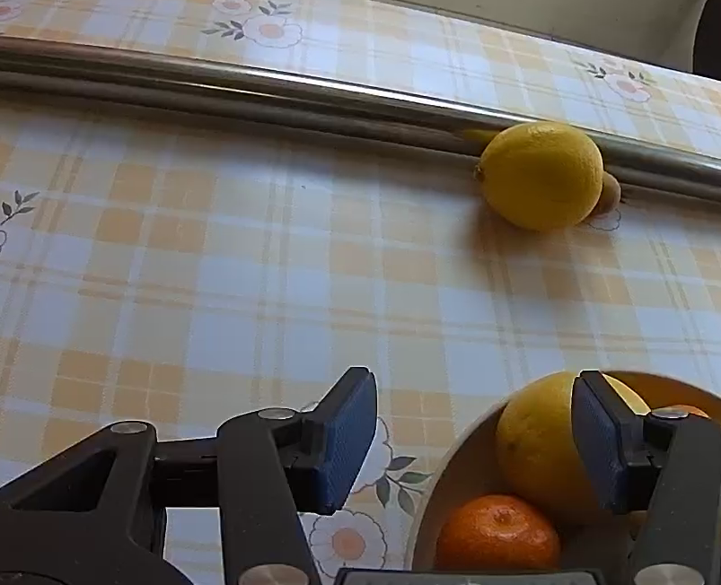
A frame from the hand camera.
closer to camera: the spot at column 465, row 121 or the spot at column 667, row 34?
The spot at column 465, row 121.
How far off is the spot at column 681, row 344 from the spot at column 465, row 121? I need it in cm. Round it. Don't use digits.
Sixteen centimetres.
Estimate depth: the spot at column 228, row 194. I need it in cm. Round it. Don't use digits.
Thirty-one centimetres.
